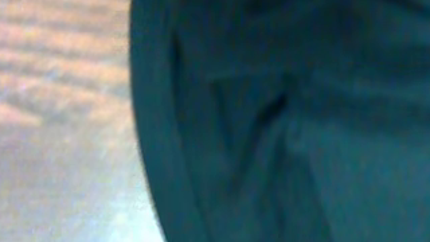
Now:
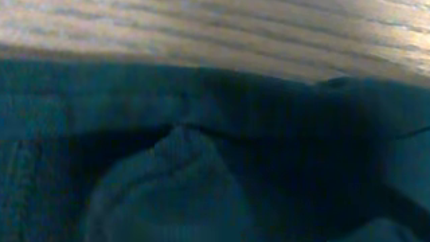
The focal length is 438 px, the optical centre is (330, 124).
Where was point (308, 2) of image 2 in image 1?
out of view
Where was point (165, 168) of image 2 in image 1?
out of view
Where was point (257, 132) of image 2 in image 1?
out of view
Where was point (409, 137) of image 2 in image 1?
out of view
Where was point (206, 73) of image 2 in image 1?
out of view
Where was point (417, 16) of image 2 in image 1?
out of view
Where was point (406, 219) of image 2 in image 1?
out of view
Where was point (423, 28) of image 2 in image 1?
out of view
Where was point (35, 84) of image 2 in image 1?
out of view
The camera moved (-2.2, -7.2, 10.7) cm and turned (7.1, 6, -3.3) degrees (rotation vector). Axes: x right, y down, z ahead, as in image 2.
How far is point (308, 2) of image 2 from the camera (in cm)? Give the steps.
In image 1: out of view, so can't triangulate
Estimated depth ≈ 13.2 cm
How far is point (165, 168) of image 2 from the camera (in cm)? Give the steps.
In image 1: out of view, so can't triangulate
Estimated depth ≈ 11.1 cm
